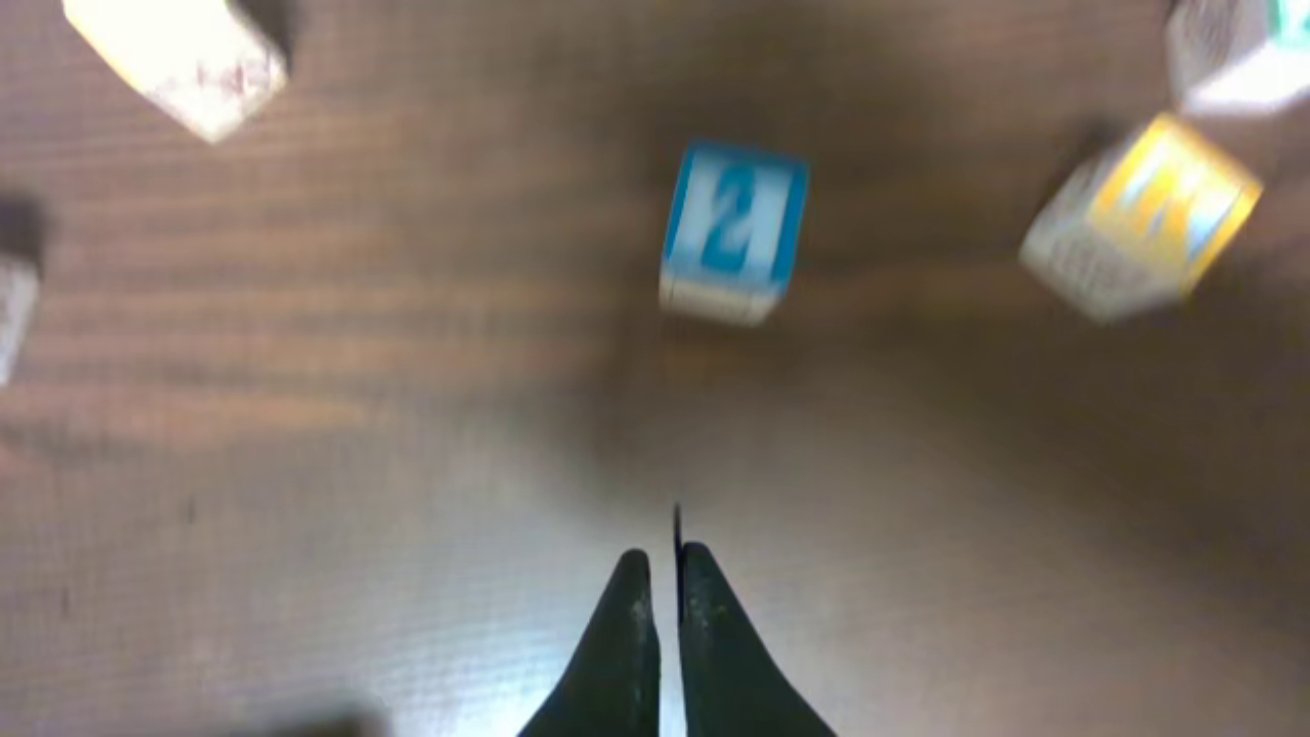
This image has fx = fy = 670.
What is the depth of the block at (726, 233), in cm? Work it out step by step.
Physical span ~ 3.0 cm
Opposite edges: (671, 223), (795, 247)
Span in the image = sqrt((795 - 671)**2 + (247 - 223)**2) = 126 px
Distance from the camera = focal length * physical span / span in the image = 670 * 3.0 / 126 = 16.0 cm
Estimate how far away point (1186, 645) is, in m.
0.173
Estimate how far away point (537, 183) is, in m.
0.188
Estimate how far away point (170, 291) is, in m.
0.182
